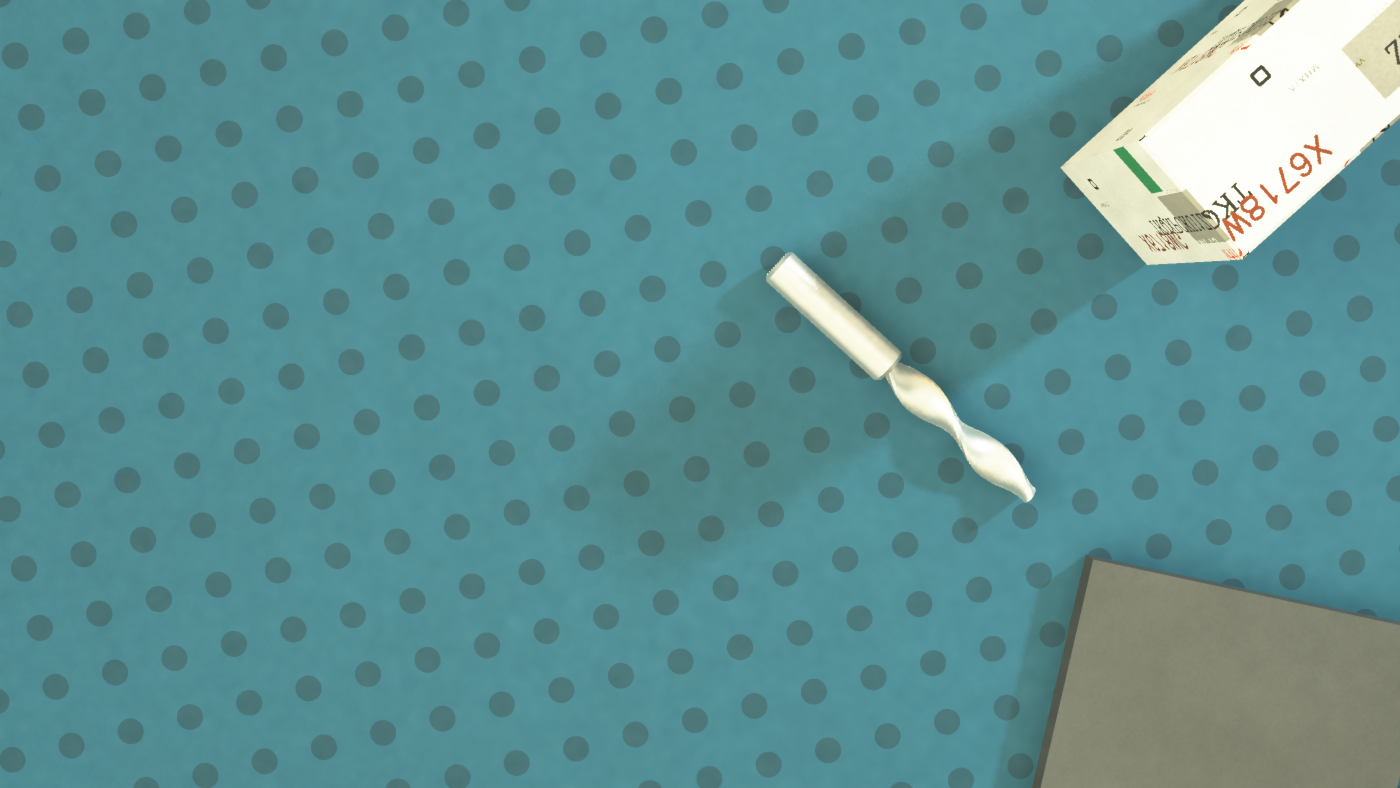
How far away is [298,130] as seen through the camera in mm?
389

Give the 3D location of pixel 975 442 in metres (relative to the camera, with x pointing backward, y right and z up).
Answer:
(-0.387, 0.062, -0.011)

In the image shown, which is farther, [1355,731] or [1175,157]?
[1355,731]

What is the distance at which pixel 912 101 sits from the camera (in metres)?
0.389

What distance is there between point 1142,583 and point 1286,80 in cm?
12.3

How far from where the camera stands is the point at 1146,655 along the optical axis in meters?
0.389

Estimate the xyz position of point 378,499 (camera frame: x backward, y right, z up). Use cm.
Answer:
(-39.4, -7.4, -2.4)

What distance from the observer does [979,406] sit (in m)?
0.393

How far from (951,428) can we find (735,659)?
7.3 cm

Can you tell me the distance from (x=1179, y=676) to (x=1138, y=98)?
131mm

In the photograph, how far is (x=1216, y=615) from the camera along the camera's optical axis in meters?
0.389

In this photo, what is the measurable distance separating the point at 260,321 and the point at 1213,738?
0.237 m

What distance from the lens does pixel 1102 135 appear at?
0.377 m

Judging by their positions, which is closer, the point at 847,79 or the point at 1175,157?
the point at 1175,157

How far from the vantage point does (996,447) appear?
0.388 meters

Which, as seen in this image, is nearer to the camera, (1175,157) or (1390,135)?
(1175,157)

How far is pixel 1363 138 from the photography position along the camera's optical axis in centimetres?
32.0

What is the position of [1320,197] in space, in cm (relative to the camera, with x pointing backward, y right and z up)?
(-39.1, 14.1, 4.5)

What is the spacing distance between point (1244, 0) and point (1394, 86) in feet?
0.247

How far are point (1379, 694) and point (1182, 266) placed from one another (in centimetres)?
10.7

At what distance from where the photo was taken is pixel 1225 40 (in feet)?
1.147
